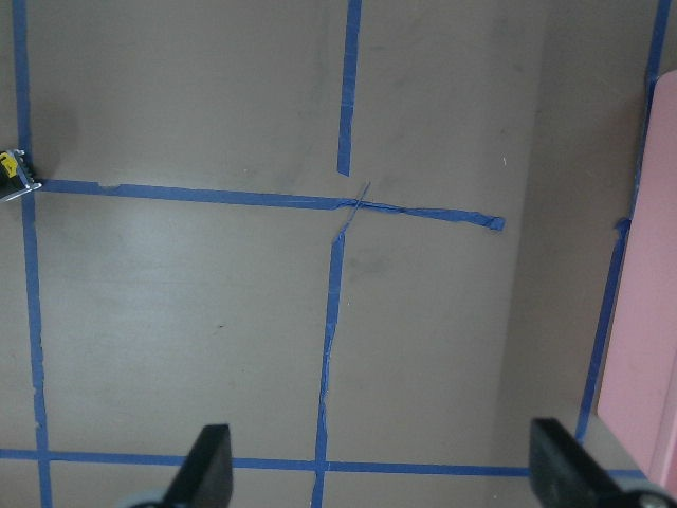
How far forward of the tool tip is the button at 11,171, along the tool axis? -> Around 192 mm
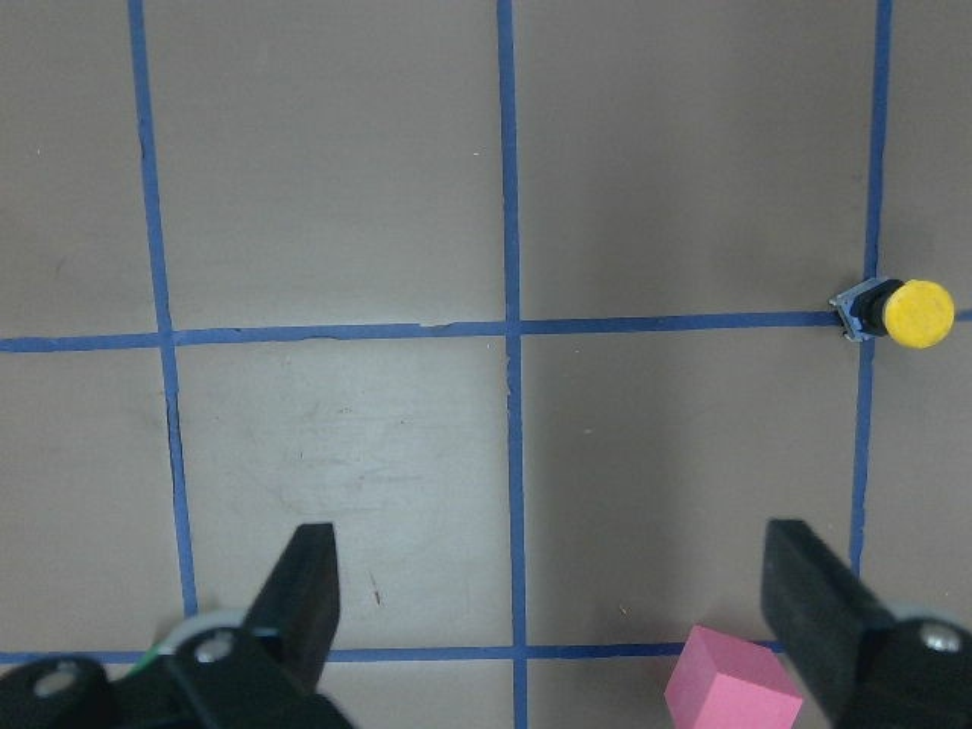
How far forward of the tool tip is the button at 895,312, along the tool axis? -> Around 256 mm
